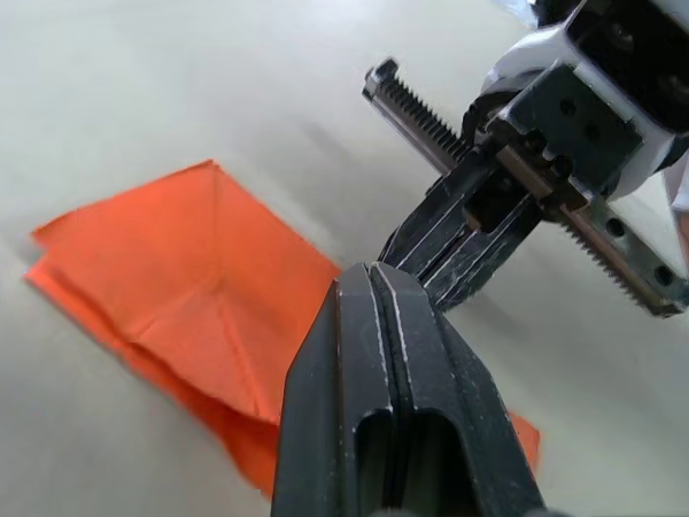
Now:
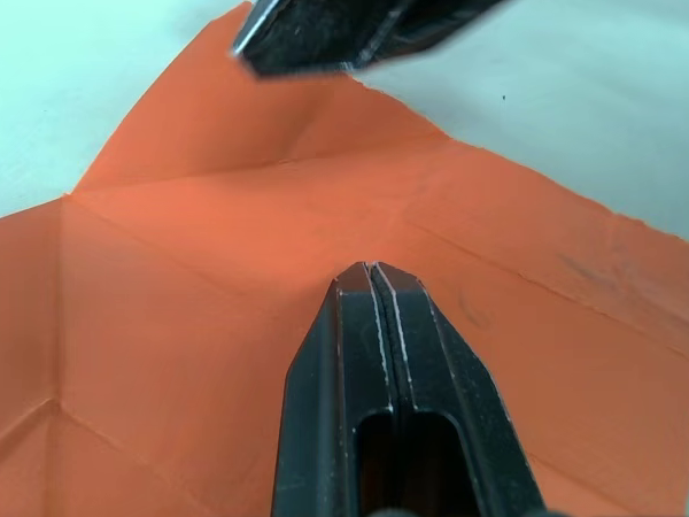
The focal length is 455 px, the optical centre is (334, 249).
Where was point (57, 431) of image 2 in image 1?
[220, 320]
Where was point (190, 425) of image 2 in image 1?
[296, 342]
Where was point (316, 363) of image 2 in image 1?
on the gripper
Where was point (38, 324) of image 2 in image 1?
[206, 259]
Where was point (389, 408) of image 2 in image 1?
on the gripper
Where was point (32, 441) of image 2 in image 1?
[206, 320]
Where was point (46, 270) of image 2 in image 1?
[209, 230]
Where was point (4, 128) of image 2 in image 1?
[174, 136]
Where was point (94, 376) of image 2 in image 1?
[241, 298]
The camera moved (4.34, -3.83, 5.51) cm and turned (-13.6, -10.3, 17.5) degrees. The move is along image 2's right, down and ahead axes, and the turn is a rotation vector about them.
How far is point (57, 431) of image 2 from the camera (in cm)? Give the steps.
In image 1: (220, 320)
Lens distortion: small
Corrected for the turn = (220, 320) rotated by (13.6, 10.3, -17.5) degrees = (314, 230)
Disparity in x = 314 − 57 = 257 px
Pixels from centre = 314 − 334 = -20 px
Depth = (focal length × move right − pixels from centre × move ahead) / disparity = (455 × 4.34 − (-20) × 5.51) / 257 = (1974.7 − (-110.2)) / 257 = 2084.9 / 257 = 8.1 cm
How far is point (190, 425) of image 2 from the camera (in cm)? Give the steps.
In image 1: (296, 342)
Lens distortion: small
Corrected for the turn = (296, 342) rotated by (13.6, 10.3, -17.5) degrees = (390, 229)
Disparity in x = 390 − 190 = 200 px
Pixels from centre = 390 − 334 = 56 px
Depth = (focal length × move right − pixels from centre × move ahead) / disparity = (455 × 4.34 − 56 × 5.51) / 200 = (1974.7 − 308.56) / 200 = 1666.14 / 200 = 8.3 cm
